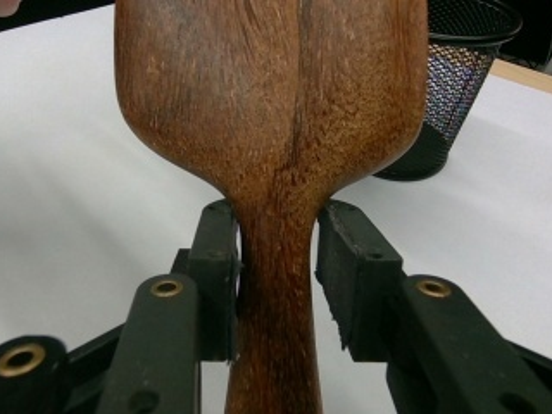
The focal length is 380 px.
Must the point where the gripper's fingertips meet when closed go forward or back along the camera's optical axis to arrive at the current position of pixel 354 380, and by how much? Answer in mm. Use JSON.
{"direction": "forward", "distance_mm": 55}

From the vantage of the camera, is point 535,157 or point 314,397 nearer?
point 314,397

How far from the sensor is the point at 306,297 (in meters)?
0.084

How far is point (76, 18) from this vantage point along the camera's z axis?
17.08 inches

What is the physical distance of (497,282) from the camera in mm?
211

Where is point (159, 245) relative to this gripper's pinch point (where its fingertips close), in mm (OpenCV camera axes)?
(-67, 16, 98)

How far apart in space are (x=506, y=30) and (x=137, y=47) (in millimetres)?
216

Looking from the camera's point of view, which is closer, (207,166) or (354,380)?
(207,166)

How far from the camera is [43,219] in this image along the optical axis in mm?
217

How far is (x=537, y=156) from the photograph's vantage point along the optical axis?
0.963 feet

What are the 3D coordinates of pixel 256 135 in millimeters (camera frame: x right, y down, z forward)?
(-5, -16, 86)

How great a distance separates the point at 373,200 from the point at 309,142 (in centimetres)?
17.3

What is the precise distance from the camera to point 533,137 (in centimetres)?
31.2

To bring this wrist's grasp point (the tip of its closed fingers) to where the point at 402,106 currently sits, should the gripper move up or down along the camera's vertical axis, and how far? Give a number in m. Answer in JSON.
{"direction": "up", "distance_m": 0.029}

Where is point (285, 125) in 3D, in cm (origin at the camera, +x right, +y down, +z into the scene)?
(0.2, -1.9, 8.6)

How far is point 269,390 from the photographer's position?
78mm

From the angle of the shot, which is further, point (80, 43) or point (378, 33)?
point (80, 43)

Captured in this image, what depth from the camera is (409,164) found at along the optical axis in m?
0.257

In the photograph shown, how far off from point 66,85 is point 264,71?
1.038 feet

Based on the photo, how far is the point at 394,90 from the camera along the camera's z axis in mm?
85

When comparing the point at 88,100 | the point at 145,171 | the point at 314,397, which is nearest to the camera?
the point at 314,397

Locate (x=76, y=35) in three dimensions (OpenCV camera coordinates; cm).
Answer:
(-22.3, -19.2, 40.1)

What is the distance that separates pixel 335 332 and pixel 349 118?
12.8cm

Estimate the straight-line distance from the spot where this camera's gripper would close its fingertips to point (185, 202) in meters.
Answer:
0.136

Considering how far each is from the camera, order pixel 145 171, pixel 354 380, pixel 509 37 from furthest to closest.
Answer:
pixel 145 171
pixel 509 37
pixel 354 380

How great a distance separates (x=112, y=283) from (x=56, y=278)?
31mm

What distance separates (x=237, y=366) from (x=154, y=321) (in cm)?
2.9
